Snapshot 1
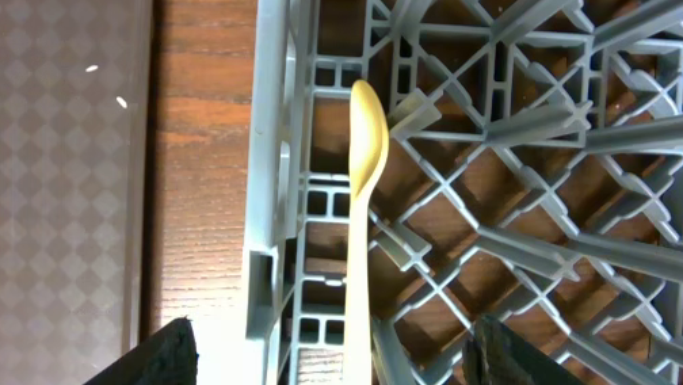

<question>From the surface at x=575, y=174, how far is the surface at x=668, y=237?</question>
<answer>2.2 inches</answer>
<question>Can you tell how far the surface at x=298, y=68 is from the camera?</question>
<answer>7.3 inches</answer>
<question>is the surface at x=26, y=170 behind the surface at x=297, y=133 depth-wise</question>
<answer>Yes</answer>
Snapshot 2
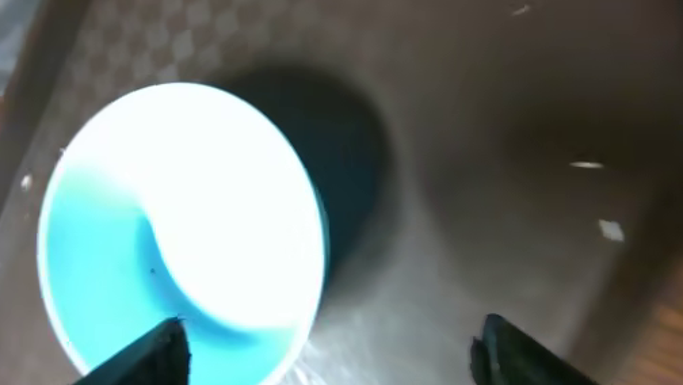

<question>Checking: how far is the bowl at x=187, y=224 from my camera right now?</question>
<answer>8.1 inches</answer>
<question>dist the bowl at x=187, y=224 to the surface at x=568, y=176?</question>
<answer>6.4 inches</answer>
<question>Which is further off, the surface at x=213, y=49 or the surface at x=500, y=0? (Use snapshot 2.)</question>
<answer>The surface at x=213, y=49</answer>
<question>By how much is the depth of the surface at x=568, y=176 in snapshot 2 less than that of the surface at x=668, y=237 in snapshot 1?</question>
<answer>2.7 inches</answer>
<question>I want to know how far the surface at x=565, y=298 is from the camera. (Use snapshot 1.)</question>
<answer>10.0 inches</answer>
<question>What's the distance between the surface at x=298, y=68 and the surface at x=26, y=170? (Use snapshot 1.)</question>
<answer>6.8 inches</answer>
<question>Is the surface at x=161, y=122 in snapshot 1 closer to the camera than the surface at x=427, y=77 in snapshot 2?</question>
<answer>No</answer>
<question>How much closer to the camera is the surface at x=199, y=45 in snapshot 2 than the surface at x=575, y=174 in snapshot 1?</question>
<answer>1.5 inches</answer>
